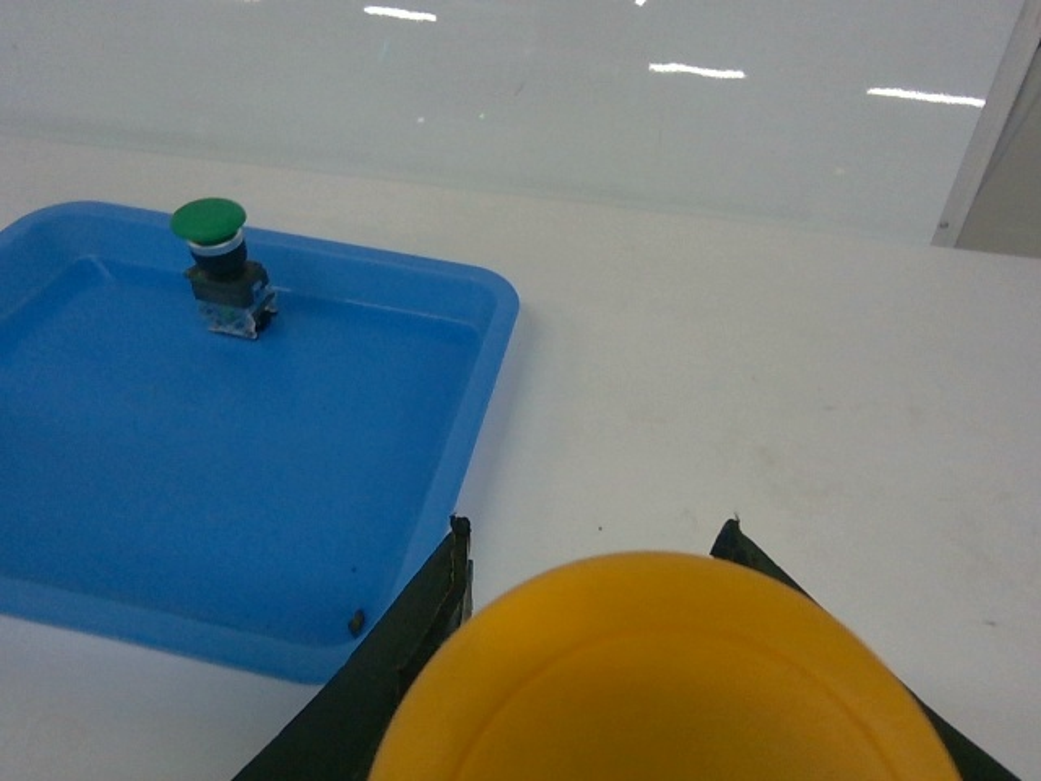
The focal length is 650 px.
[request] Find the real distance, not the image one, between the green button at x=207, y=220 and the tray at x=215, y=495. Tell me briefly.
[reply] Roughly 0.145 metres.
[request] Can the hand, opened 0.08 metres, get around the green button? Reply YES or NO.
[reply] YES
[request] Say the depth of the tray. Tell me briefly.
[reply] Approximately 0.313 metres.
